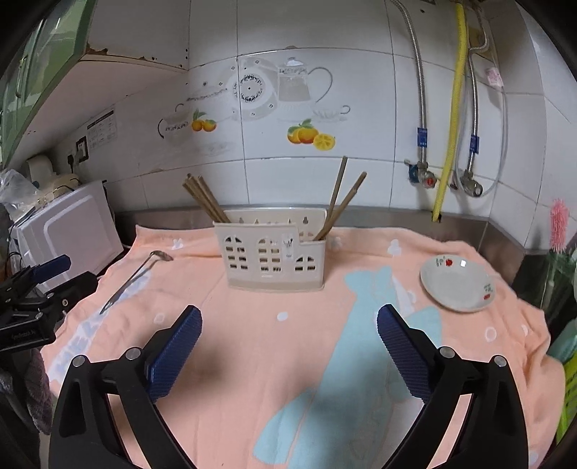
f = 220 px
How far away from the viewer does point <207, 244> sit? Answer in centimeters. That's 53.0 cm.
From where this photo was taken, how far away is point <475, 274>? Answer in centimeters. Roughly 36.7 cm from the viewpoint.
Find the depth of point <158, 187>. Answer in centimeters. 53.1 cm or so.
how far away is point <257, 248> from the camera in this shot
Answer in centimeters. That's 38.0 cm.
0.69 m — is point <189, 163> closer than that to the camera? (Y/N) Y
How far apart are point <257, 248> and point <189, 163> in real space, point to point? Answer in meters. About 0.301 m.
